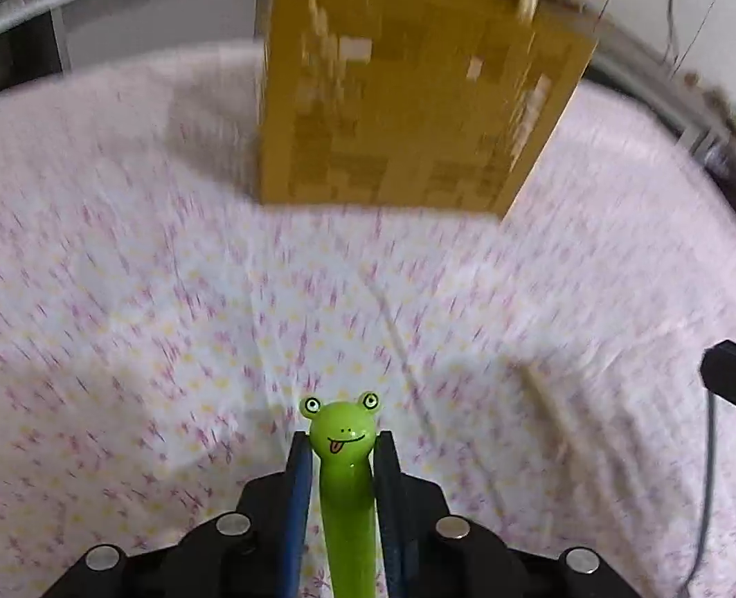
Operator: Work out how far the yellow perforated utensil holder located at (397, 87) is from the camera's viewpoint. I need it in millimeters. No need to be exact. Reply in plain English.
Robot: 175 mm from the camera.
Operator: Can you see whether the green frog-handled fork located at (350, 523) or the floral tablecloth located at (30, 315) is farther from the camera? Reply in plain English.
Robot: Looks like the floral tablecloth.
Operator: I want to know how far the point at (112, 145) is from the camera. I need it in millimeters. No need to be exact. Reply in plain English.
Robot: Estimated at 226 mm.
